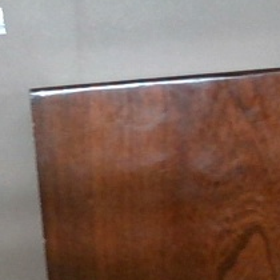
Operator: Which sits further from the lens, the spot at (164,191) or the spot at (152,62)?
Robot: The spot at (152,62)
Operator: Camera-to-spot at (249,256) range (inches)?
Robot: 16 inches
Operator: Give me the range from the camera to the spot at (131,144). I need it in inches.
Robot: 15 inches
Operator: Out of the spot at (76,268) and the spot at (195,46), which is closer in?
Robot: The spot at (76,268)
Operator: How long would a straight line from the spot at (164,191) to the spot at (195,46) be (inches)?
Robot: 10 inches
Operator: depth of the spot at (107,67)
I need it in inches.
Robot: 23 inches
